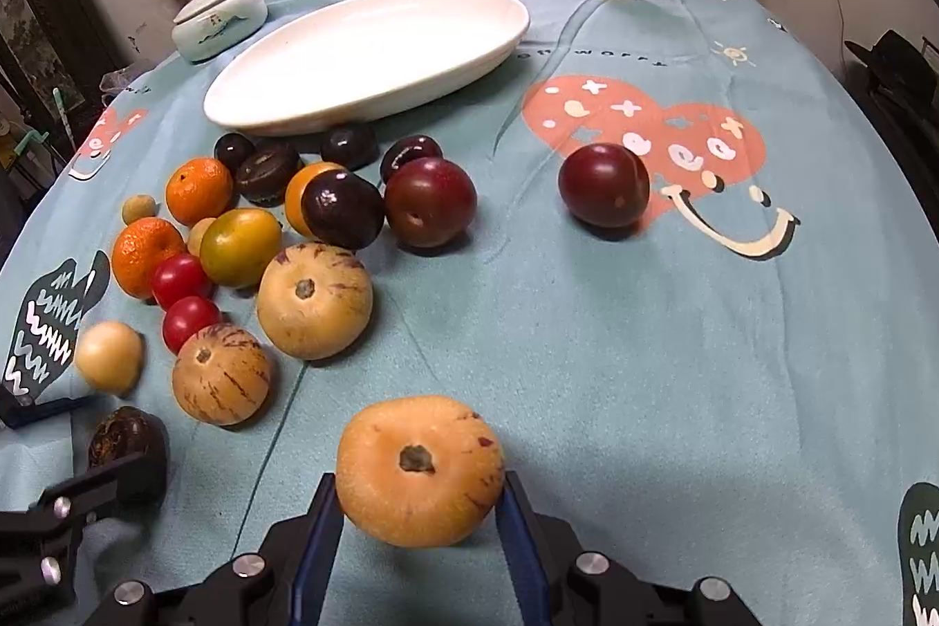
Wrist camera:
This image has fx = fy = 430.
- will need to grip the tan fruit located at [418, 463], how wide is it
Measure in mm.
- Maybe 44 millimetres.
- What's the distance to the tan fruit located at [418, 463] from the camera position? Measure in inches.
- Its depth is about 4.2 inches.
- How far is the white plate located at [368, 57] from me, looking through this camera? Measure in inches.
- Close to 10.7 inches.
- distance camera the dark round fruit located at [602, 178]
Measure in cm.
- Close to 14.7 centimetres.
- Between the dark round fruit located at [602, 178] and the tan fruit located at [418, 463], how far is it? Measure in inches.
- About 5.2 inches, straight-line.
